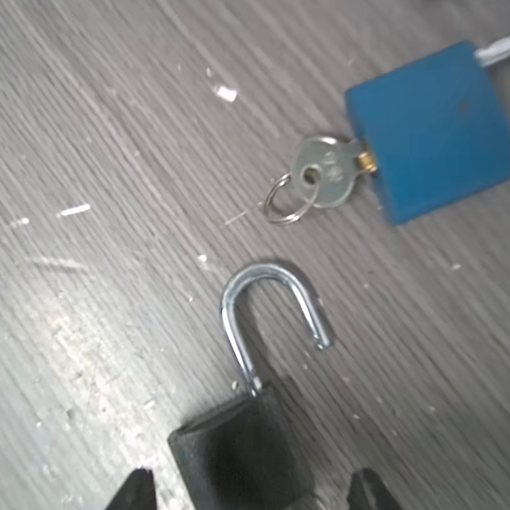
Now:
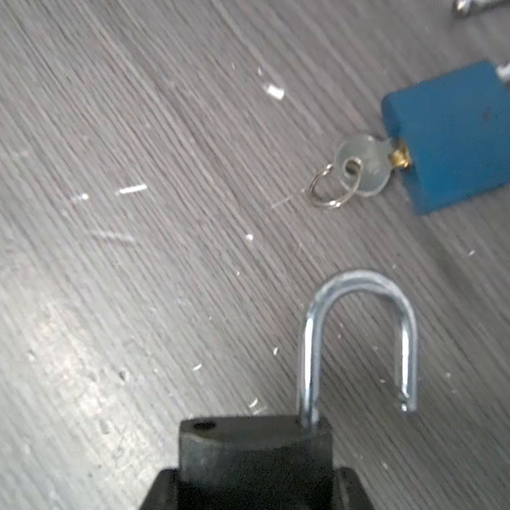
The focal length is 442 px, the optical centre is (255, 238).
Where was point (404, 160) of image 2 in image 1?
[371, 163]
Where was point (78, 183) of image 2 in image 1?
[18, 206]
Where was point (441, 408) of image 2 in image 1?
[424, 447]
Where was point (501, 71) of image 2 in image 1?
[482, 53]
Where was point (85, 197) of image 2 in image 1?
[25, 221]
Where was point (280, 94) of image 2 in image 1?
[232, 96]
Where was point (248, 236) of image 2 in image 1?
[201, 258]
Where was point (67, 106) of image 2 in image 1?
[3, 123]
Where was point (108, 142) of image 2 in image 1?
[47, 160]
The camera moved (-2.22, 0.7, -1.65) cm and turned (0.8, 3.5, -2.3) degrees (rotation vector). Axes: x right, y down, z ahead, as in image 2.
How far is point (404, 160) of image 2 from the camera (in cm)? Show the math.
Same point in image 1: (371, 163)
Lens distortion: small, but non-square pixels can throw off triangulation
Depth by eye ≈ 14.1 cm
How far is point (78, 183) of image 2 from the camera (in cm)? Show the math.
Same point in image 1: (18, 206)
Lens distortion: small
Corrected for the turn = (18, 206) rotated by (-0.8, -3.5, 2.3) degrees = (-16, 201)
Disparity in x = -16 − 78 = -94 px
Pixels from centre = -16 − 255 = -271 px
Depth = (focal length × move right − pixels from centre × move ahead) ÷ disparity = (442 × (-2.22) − (-271) × (-1.65)) ÷ (-94) = (-981.24 − 447.15) ÷ (-94) = -1428.39 ÷ (-94) = 15.2 cm
